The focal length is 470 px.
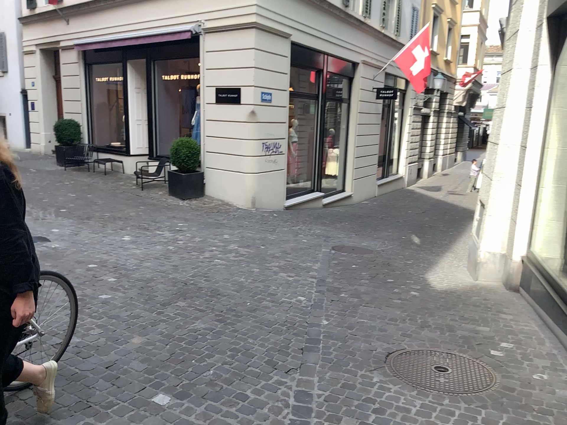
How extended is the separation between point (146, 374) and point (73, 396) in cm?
45

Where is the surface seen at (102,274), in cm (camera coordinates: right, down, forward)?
(-183, 64, 488)

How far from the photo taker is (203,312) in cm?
413

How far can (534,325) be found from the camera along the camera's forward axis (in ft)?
13.9

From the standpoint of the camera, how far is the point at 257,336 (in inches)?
146

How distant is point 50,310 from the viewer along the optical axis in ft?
12.6

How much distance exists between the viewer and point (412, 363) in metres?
3.40

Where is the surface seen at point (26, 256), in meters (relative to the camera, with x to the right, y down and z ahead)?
(-0.99, 0.17, 1.85)

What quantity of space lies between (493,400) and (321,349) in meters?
1.21

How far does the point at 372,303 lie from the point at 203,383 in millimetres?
2326

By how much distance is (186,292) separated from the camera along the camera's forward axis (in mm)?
4621

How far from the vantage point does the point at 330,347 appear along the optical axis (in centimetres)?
362

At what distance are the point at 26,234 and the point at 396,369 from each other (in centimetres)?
252

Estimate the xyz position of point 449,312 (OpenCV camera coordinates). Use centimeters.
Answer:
(165, 96, 456)

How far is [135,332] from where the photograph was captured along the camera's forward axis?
3.57m

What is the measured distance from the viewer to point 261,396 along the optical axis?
9.20ft
